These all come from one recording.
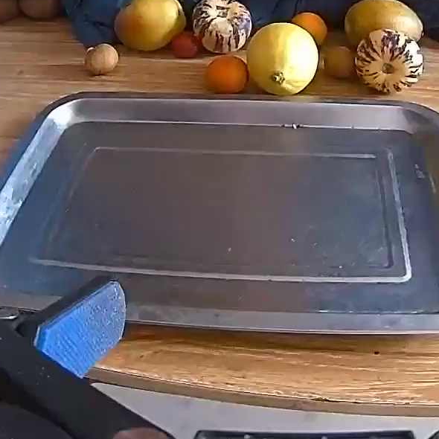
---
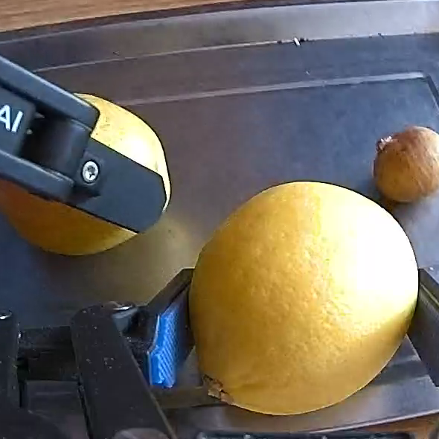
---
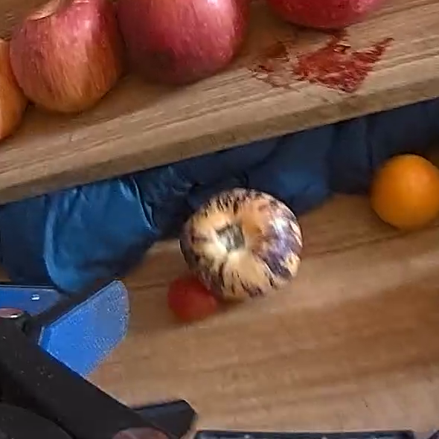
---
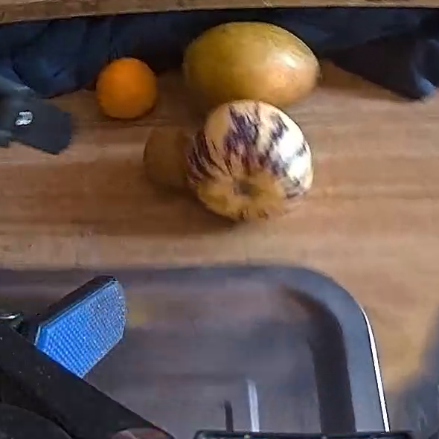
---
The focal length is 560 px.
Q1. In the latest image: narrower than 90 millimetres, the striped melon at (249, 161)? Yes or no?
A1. yes

